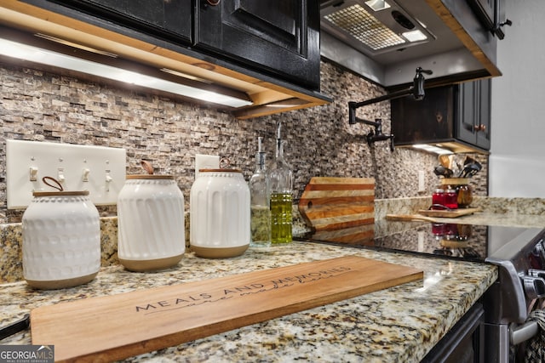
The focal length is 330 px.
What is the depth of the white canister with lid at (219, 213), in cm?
80.9
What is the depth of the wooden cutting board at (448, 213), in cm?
200.4
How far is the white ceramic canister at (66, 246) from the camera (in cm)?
57.1
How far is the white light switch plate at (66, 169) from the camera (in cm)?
72.3
